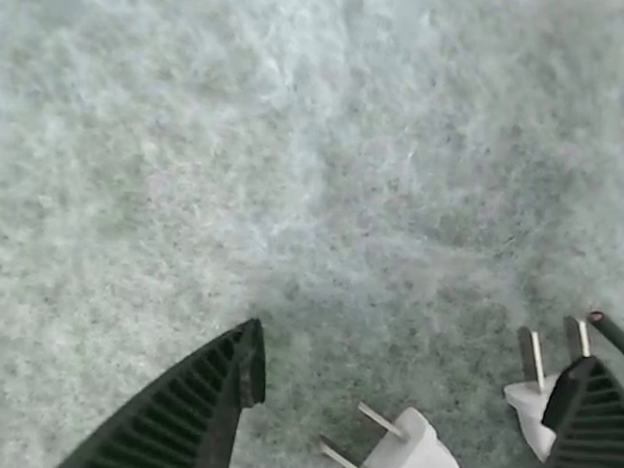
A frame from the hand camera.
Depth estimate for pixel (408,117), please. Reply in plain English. 127 mm, roughly.
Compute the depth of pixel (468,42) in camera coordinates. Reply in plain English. It's 127 mm away.
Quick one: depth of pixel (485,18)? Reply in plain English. Around 127 mm.
